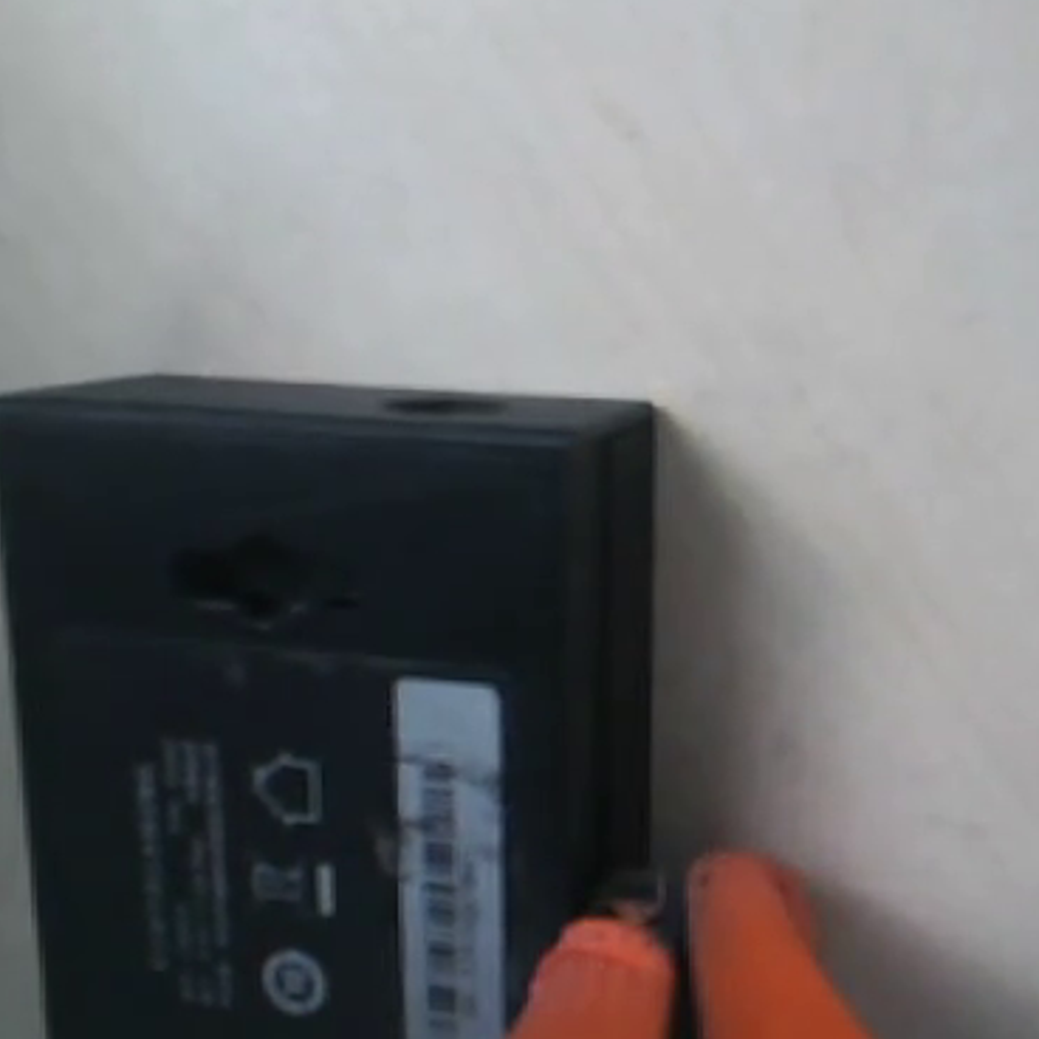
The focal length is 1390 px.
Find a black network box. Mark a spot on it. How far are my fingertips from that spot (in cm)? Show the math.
Where the fingertips would meet: at (685, 967), depth ≈ 12.0 cm
Black network box: at (331, 628), depth ≈ 11.0 cm
Ahead = object depth - fingertip depth = 11.0 - 12.0 = -1.0 cm
Right of the fingertips ≈ -2.8 cm
Down from the fingertips ≈ -2.9 cm
Total distance = √(ahead² + right² + down²) = √((-1.0)² + (-2.8)² + (-2.9)²) = 4.2 cm
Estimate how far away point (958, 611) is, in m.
0.135
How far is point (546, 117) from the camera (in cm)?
13.1
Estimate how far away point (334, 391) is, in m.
0.129
